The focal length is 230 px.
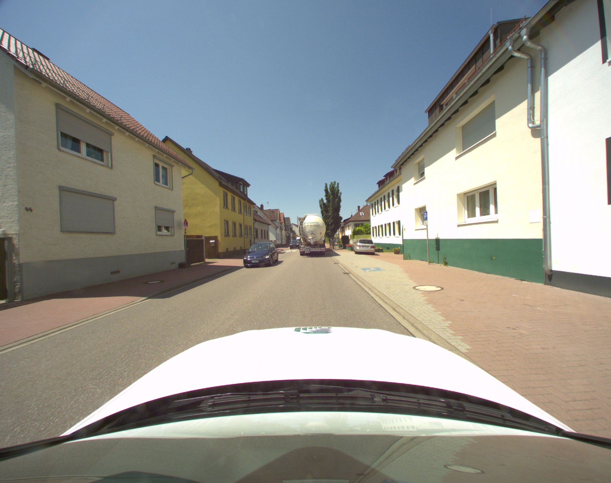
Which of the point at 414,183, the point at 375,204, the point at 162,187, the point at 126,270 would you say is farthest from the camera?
the point at 375,204

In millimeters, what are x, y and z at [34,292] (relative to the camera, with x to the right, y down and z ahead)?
(-8185, 1524, 6790)

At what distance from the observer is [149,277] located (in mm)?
10437

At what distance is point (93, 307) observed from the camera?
19.4 feet

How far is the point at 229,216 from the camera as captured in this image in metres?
23.0

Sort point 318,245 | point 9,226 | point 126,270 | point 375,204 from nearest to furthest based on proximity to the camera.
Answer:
1. point 9,226
2. point 126,270
3. point 318,245
4. point 375,204

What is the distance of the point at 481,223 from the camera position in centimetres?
809

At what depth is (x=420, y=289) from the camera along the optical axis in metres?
6.30

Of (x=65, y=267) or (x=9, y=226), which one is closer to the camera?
(x=9, y=226)

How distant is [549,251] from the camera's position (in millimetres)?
5694

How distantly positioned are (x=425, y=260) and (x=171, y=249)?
48.1 feet

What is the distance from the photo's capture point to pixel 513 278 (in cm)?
674

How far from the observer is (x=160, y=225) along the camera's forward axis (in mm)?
12570

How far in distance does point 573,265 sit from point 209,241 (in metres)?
21.5

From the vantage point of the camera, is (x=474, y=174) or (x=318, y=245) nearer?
(x=474, y=174)

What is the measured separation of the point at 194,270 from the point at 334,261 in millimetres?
8898

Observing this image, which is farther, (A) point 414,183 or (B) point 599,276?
(A) point 414,183

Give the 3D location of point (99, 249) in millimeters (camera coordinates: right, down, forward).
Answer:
(-8244, 358, 8979)

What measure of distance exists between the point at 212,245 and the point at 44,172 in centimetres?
1350

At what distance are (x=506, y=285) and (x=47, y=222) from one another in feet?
44.8

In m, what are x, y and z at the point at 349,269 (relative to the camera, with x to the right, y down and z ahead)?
(1.98, 1.45, 11.35)

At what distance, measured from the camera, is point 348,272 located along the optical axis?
11.0 metres

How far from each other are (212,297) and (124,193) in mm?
7610
